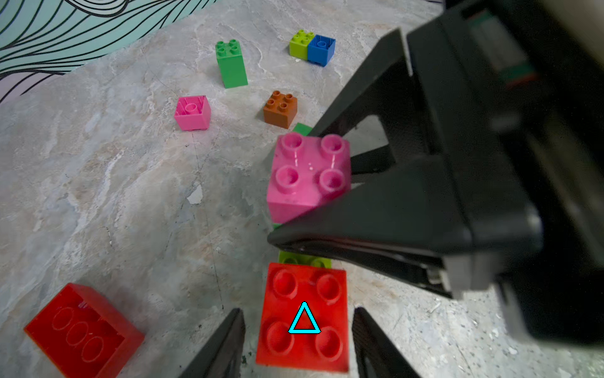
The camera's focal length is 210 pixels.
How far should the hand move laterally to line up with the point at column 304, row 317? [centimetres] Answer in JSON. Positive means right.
{"right_cm": 0.2}
